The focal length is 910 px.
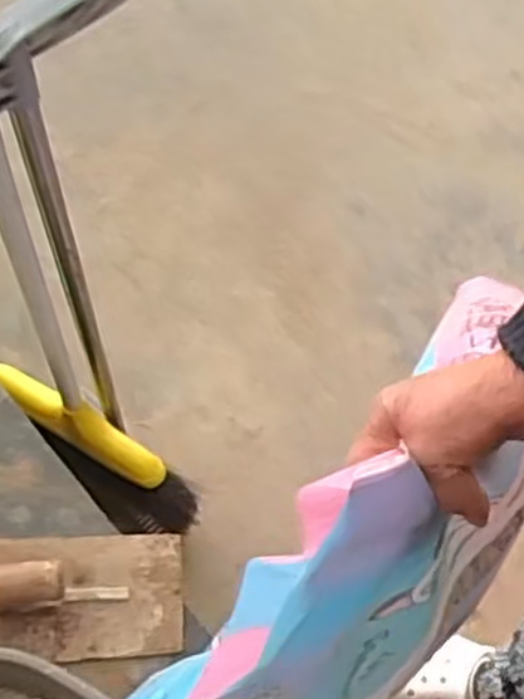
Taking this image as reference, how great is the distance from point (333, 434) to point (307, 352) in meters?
0.139

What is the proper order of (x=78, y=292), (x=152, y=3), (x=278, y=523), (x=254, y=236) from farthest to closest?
(x=152, y=3)
(x=254, y=236)
(x=278, y=523)
(x=78, y=292)

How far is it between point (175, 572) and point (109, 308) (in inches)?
26.41

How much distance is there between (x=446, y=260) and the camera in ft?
4.413

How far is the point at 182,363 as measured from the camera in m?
1.269

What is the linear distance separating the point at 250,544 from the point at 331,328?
0.330 metres

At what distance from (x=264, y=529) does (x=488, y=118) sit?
0.834 metres

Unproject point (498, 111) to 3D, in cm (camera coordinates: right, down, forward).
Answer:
(40.8, -41.2, 156.0)

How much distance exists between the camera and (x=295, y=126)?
152.7 cm

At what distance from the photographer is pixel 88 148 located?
145.2cm

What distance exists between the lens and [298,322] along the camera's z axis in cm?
131.4

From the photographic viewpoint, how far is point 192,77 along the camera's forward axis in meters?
1.556

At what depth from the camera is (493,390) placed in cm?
36.3

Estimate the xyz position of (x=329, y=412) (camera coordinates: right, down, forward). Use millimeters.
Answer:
(90, 83, 1217)

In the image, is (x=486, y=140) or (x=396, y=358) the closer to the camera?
(x=396, y=358)

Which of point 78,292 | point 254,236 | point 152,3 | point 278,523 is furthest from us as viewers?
point 152,3

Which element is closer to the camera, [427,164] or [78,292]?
[78,292]

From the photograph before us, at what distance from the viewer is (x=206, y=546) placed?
1162 mm

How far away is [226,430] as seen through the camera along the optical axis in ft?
3.976

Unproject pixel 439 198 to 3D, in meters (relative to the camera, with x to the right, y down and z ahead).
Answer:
(0.287, -0.246, 1.472)

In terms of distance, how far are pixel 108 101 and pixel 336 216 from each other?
16.83 inches

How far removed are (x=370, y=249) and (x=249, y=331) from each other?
250mm
